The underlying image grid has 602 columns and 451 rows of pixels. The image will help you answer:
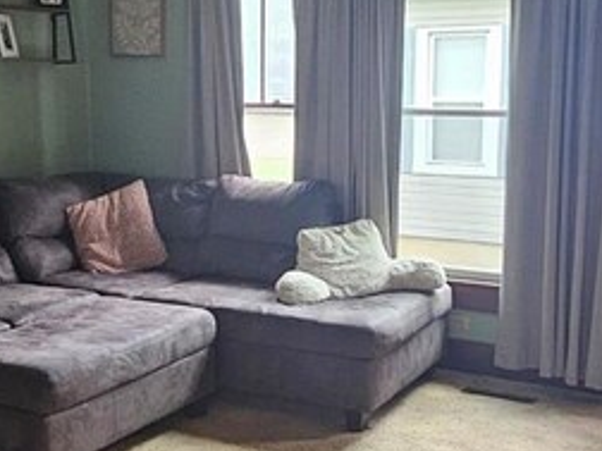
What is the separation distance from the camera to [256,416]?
4122 mm

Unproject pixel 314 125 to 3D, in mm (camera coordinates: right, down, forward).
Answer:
(54, -497, 4915)

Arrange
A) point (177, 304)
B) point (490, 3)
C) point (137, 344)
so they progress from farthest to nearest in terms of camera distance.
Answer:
point (490, 3), point (177, 304), point (137, 344)

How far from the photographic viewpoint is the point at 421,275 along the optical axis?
4447 millimetres

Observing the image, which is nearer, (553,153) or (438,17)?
(553,153)

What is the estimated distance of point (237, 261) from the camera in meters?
4.77

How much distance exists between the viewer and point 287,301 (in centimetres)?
418

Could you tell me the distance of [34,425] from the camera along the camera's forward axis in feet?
10.2

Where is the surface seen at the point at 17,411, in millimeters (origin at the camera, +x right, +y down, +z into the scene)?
(-940, 625, 3143)

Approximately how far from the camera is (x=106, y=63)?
5.48 metres

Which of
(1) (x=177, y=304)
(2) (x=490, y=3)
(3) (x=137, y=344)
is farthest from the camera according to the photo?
(2) (x=490, y=3)

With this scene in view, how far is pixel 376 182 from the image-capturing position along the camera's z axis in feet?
15.7

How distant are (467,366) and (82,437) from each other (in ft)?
7.09

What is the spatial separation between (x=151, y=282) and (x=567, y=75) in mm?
2027

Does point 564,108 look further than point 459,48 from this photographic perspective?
No

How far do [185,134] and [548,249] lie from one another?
1.96 meters

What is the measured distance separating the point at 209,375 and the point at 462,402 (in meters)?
1.12

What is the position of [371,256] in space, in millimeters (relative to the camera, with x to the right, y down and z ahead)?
(303, 140, 4501)

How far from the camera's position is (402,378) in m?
4.24

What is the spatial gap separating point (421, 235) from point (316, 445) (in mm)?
1976

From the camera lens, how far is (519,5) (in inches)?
175

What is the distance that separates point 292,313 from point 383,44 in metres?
1.44
